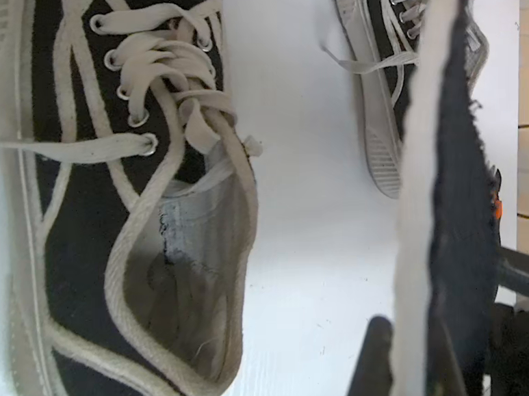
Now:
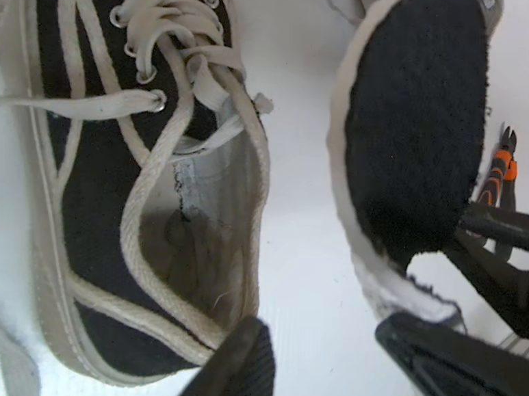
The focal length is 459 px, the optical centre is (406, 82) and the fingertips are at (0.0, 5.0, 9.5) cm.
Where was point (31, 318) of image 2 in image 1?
[3, 368]
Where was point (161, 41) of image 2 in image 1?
[155, 84]
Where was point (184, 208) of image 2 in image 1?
[168, 251]
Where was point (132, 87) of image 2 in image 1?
[123, 131]
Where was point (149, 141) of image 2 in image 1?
[138, 185]
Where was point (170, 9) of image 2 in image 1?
[164, 53]
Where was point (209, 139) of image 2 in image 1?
[198, 182]
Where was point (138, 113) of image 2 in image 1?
[128, 157]
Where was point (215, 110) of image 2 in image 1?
[205, 153]
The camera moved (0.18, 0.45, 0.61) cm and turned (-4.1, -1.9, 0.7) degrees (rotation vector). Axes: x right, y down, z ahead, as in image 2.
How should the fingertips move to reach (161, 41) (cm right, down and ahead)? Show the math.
Same point in image 1: (155, 84)
Lens distortion: small, but non-square pixels can throw off triangulation
Depth: about 18.9 cm
Right of the camera = (x - centre x) * depth / focal length = (161 - 406) * 18.9 / 459 = -10.1 cm
Down from the camera = (y - centre y) * depth / focal length = (41 - 82) * 18.9 / 459 = -1.7 cm
From the fingertips = (right, down, depth) - fingertips = (-10.1, -1.7, 18.9) - (0.0, 5.0, 9.5) = (-10.1, -6.7, 9.4) cm
Between the fingers? no
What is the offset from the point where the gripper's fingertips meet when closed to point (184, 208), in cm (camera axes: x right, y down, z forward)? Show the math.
Same point in image 1: (168, 251)
Lens distortion: small, but non-square pixels can throw off triangulation
Depth: about 23.7 cm
Right of the camera: about -11.5 cm
Down from the camera: about 6.1 cm
From the fingertips = (right, down, depth) - fingertips = (-11.5, 6.1, 23.7) - (0.0, 5.0, 9.5) = (-11.5, 1.1, 14.2) cm
Between the fingers? no
